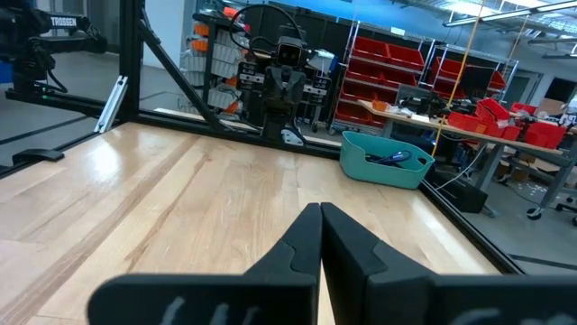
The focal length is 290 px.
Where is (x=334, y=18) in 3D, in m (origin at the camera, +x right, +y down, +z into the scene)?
(0.522, -1.722, 3.448)

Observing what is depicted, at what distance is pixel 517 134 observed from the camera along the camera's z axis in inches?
90.72

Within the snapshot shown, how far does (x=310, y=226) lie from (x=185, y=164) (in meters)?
0.51

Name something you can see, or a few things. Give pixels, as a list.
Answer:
- bluish cable (392,157)

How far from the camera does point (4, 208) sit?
34.4 cm

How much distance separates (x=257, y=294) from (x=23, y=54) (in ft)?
2.94

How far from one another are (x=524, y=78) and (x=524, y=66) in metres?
0.18

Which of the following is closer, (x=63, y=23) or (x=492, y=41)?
(x=63, y=23)

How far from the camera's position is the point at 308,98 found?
1.959ft

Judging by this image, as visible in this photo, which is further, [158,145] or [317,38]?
[317,38]

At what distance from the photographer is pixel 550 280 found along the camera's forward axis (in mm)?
36

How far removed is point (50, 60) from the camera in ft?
2.27

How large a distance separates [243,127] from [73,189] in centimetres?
45.2

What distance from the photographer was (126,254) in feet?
1.03

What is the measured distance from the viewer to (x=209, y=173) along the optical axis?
537 mm

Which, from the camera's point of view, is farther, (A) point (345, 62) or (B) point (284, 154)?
(A) point (345, 62)

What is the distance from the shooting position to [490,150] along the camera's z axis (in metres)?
2.86

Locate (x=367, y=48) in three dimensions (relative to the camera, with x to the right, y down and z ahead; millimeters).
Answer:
(903, -1370, 3449)
